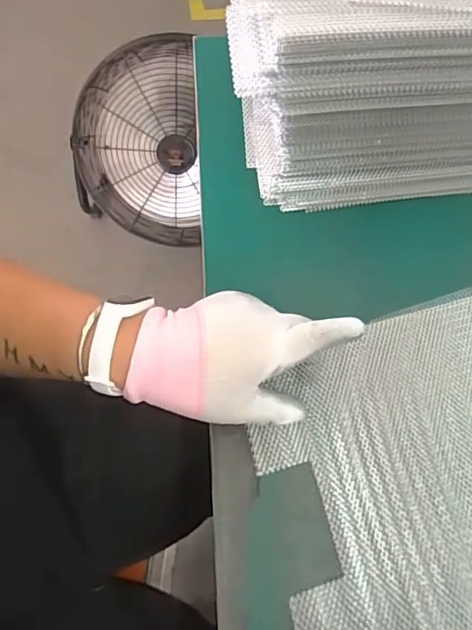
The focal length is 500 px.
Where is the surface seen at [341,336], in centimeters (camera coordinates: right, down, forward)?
(7.7, 1.2, 35.8)

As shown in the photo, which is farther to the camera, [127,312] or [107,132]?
[107,132]

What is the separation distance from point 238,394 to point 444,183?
11.22 inches

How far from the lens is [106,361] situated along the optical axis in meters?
0.36

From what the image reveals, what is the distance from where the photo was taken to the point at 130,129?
98.4 cm

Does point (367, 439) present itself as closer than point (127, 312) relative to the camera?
No

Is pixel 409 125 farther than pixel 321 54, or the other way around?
pixel 409 125

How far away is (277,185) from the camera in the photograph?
1.447 feet

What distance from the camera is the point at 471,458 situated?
15.64 inches

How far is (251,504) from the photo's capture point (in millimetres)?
394

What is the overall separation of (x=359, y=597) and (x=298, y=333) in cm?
18.3

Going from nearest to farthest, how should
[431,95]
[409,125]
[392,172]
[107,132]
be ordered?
[431,95], [409,125], [392,172], [107,132]

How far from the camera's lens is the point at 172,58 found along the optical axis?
931 millimetres

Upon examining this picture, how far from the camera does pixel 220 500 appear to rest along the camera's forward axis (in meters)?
0.40

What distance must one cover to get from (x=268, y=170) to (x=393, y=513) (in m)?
0.29

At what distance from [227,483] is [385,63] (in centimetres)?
32.2

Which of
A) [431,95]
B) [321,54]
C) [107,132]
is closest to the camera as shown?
[321,54]

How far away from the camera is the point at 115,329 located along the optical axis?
0.36 metres

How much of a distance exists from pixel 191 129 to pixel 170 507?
0.70 meters

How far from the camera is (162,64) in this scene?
0.94 metres

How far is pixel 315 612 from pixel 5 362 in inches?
10.62

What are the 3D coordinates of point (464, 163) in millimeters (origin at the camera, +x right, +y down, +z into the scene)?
(214, -142, 427)

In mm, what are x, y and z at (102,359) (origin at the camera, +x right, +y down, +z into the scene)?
(-89, 26, 362)
